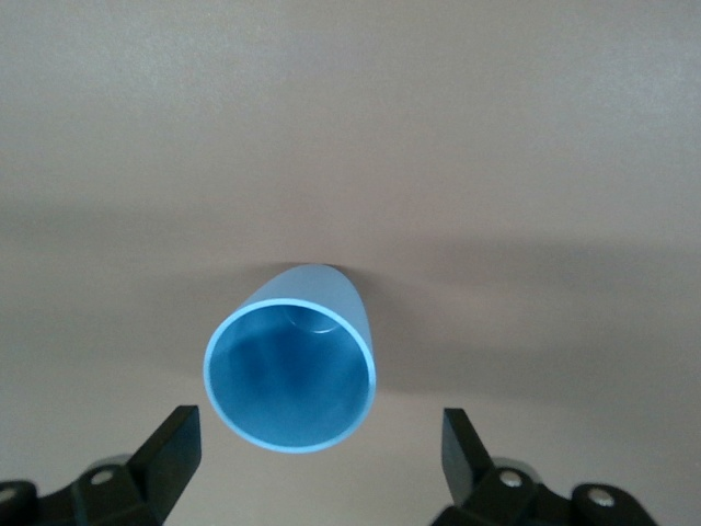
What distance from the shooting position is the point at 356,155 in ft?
0.87

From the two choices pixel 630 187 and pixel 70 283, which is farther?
pixel 70 283

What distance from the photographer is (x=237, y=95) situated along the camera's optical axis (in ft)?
0.85

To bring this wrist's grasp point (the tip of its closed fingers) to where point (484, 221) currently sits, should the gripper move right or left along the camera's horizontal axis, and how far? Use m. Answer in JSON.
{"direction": "right", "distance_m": 0.095}

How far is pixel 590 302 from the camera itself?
283 millimetres

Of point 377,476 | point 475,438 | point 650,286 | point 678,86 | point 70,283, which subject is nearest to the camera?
point 475,438

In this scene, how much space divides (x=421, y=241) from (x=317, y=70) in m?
0.12

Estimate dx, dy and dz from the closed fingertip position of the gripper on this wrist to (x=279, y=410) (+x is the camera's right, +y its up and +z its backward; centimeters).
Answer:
(-2.8, -1.8, -6.1)

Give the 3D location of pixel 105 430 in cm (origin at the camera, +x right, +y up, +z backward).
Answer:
(-19.5, -13.0, -33.1)

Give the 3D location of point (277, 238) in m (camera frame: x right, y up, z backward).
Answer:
(-0.050, 0.018, -0.282)

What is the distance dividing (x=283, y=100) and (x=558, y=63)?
0.538 ft

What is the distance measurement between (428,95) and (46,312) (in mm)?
306

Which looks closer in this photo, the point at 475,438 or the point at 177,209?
the point at 475,438

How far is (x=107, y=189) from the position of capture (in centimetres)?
27.9

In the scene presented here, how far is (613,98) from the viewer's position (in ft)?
0.82

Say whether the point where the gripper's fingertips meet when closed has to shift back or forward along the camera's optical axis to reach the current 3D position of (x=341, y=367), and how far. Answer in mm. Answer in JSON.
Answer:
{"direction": "forward", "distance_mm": 89}

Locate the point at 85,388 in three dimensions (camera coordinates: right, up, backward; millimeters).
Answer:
(-205, -95, -322)

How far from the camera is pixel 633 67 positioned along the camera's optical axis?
0.24 m

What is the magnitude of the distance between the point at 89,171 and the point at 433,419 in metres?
0.29

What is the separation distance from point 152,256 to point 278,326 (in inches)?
3.91

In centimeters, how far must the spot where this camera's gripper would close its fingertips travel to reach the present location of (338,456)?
18.5

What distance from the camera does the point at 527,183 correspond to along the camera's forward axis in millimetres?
265

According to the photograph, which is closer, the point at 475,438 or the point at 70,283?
the point at 475,438

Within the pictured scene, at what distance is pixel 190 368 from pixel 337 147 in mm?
193

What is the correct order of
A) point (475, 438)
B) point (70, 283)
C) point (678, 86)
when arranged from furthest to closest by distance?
point (70, 283), point (678, 86), point (475, 438)

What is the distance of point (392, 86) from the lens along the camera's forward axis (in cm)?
25.4

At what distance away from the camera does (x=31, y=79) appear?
0.863ft
